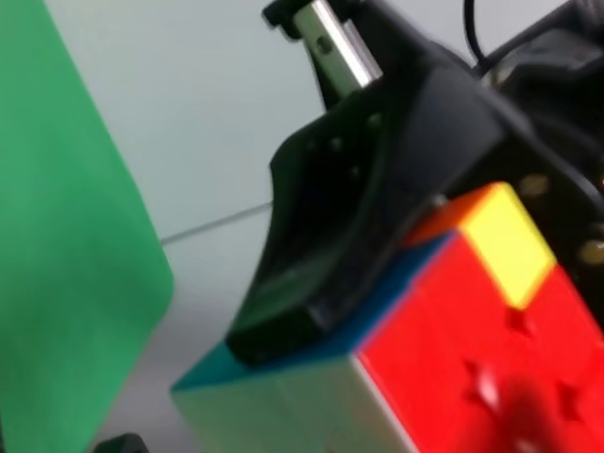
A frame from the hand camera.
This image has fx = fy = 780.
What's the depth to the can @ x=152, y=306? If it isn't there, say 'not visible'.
not visible
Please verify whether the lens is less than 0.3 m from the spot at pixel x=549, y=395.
Yes
